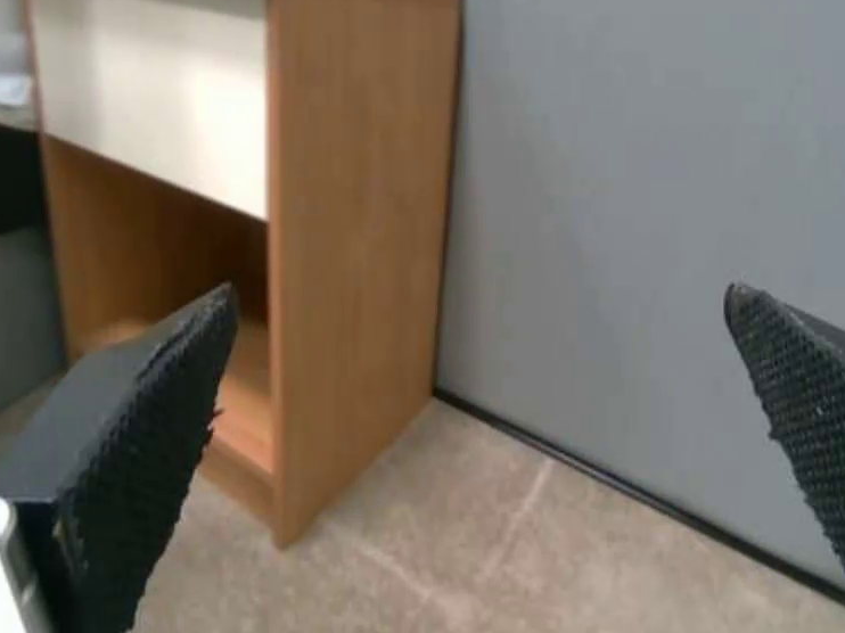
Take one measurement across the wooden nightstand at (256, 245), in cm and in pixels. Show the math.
True span ≈ 51.3 cm
Edge pixels: (52, 230), (442, 260)
Span in pixels = sqrt((442 - 52)^2 + (260 - 230)^2) = 391 px
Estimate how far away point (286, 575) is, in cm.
58.1
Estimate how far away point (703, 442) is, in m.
0.689
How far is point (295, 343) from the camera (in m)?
0.562
